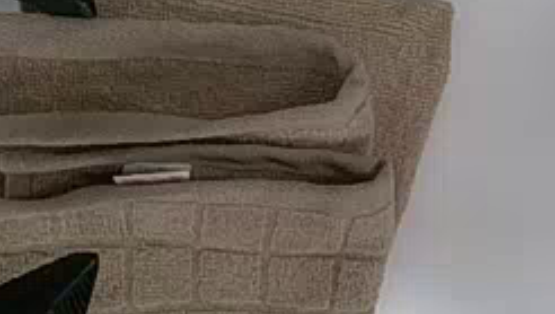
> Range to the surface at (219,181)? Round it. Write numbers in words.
twenty-three centimetres
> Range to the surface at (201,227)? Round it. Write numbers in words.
twenty-four centimetres
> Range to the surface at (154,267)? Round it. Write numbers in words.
twenty-four centimetres
